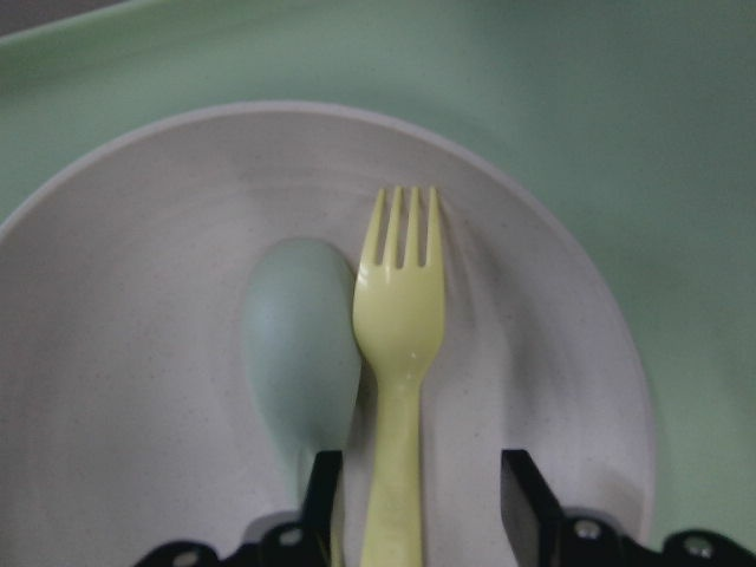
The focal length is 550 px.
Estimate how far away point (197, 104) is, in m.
0.166
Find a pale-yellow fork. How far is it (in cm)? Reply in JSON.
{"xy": [398, 307], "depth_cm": 15.2}
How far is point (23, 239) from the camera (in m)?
0.146
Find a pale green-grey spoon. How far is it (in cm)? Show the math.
Position in the image: (297, 341)
Opposite edges: (246, 374), (360, 364)
Size in pixels = sqrt((360 - 246)^2 + (374 - 364)^2) = 114 px
Actual size: about 3.4 cm
Distance = focal length * actual size / size in pixels = 550 * 3.4 / 114 = 16.4 cm
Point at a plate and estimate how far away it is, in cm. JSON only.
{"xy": [118, 294], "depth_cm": 16.7}
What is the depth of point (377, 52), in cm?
16.7
